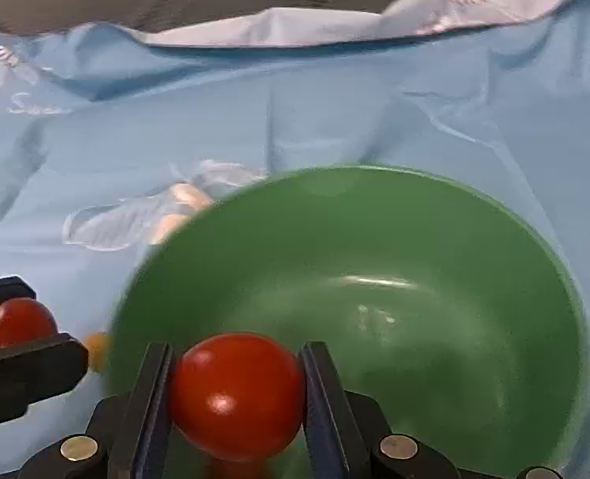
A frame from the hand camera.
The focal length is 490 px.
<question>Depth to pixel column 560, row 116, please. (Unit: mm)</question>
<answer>About 431mm.</answer>
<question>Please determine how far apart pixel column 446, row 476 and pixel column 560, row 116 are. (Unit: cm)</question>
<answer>About 46.2cm.</answer>
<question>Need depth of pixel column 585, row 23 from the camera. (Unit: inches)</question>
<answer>About 17.8in.</answer>
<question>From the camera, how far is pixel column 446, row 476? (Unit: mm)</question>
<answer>About 73mm.</answer>
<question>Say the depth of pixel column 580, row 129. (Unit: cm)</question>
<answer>About 41.7cm.</answer>
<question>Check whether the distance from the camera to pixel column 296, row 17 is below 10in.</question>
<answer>No.</answer>
